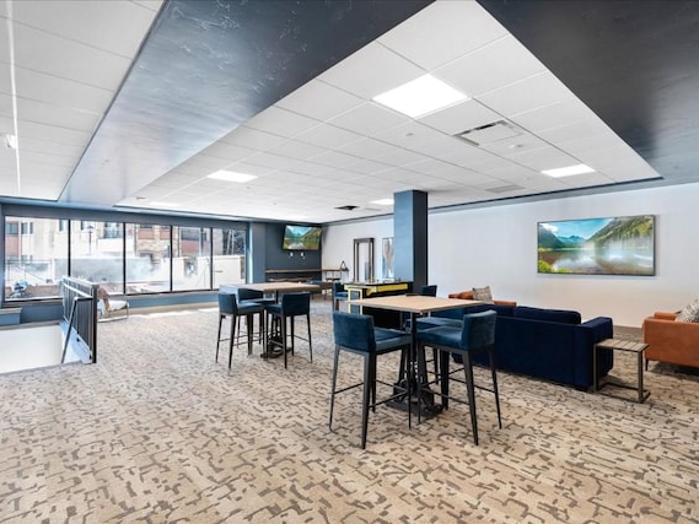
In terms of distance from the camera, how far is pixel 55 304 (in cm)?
903

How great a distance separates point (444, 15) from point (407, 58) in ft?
1.51

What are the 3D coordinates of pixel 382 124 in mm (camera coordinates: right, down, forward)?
(332, -1391, 3761)

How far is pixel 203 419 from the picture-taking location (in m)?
3.26

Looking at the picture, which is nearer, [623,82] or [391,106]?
[623,82]

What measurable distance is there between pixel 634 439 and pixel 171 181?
6.88 meters

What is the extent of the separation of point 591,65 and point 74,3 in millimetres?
3059

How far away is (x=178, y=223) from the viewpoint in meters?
11.2

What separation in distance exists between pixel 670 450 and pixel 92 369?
237 inches

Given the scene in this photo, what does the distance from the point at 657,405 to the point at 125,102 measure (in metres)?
5.45

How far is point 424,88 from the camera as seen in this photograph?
9.95ft

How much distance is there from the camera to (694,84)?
272 cm

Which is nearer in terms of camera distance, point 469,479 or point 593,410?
point 469,479

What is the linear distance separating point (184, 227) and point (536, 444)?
36.4 feet

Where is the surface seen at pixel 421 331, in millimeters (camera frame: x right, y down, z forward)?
(611, 593, 3150)

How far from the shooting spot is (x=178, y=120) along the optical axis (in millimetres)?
3350

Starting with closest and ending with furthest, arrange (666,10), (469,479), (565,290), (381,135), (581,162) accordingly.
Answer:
(666,10) → (469,479) → (381,135) → (581,162) → (565,290)

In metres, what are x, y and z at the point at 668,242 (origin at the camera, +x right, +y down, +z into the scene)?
(5.65, -0.35, 6.63)

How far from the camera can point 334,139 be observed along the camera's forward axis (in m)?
4.19

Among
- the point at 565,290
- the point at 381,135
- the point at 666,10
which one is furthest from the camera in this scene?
the point at 565,290

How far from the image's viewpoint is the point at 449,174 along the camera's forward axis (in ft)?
19.3

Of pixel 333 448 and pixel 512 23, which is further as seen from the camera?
pixel 333 448

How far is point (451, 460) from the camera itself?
255 centimetres
